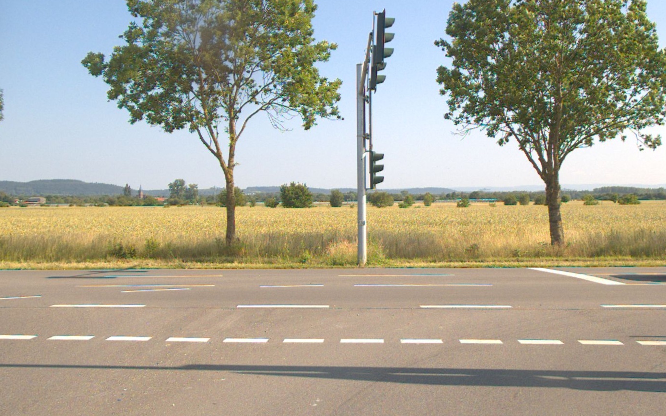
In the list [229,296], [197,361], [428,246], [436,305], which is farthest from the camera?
[428,246]

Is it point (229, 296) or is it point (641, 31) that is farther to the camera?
point (641, 31)

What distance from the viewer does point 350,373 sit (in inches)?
293

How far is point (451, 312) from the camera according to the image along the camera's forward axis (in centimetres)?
1192

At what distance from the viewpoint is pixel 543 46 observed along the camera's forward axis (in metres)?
33.6

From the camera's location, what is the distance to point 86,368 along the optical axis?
7.65 m

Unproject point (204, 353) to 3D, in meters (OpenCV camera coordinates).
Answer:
(-1.36, 1.47, 8.35)

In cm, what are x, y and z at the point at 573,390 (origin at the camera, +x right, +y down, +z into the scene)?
(201, 146, 652)

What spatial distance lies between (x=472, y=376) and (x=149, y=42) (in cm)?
2603

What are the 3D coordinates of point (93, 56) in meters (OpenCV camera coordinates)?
(-9.27, -5.61, 30.64)

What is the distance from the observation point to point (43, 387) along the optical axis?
6.76 metres

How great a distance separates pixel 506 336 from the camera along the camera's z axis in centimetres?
948

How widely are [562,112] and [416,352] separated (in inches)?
1014

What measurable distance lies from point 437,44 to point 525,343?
25.8 meters

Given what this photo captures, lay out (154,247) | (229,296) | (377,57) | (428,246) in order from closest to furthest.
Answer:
(229,296) < (377,57) < (154,247) < (428,246)

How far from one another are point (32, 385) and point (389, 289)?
9.74m

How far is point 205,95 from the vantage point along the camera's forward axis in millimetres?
36649

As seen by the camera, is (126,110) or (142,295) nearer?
(142,295)

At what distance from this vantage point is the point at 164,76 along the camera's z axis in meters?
32.7

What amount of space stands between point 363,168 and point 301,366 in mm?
17617

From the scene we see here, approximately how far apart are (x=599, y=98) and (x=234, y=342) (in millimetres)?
27614

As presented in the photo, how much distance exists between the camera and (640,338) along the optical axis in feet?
30.6

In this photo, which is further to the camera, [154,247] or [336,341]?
[154,247]
